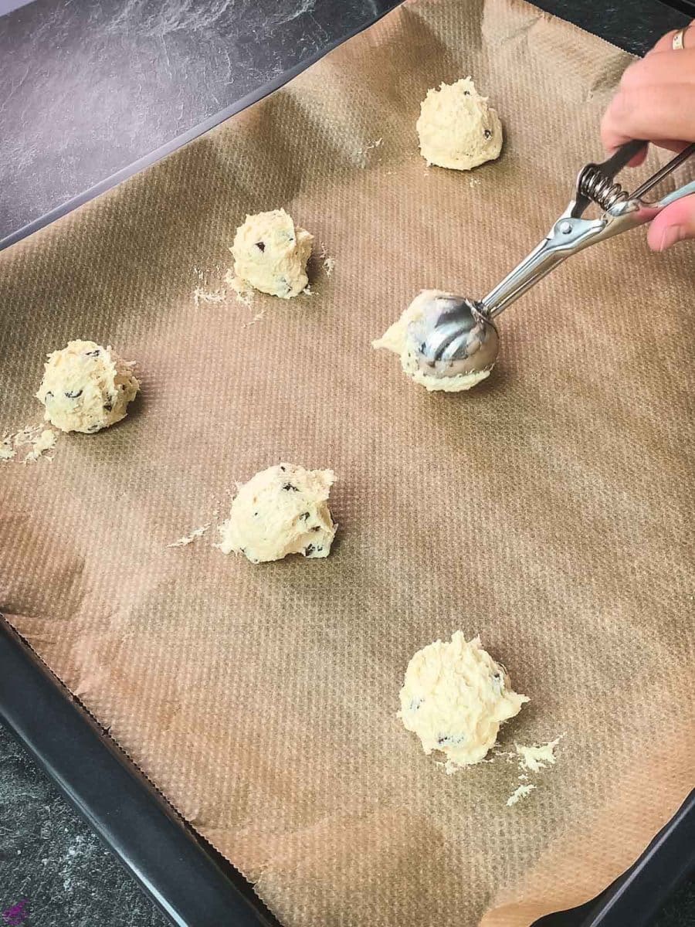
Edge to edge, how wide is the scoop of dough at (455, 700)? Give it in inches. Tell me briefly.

Maybe 2.0 inches.

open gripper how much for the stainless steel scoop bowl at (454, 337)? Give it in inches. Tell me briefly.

The stainless steel scoop bowl at (454, 337): about 1.6 inches.

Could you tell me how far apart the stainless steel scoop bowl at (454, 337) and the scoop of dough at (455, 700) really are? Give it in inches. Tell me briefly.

The distance is about 6.7 inches.

